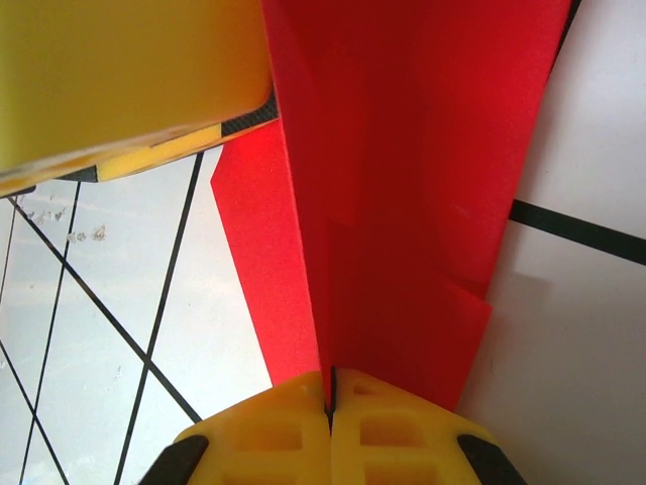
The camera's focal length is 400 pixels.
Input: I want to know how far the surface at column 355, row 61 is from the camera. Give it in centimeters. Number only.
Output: 8.8
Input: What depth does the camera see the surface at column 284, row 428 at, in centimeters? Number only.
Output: 7.0
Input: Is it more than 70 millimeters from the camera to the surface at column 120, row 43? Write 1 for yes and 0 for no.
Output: 0
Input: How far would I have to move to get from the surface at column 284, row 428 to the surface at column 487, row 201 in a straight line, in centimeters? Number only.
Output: 5.8
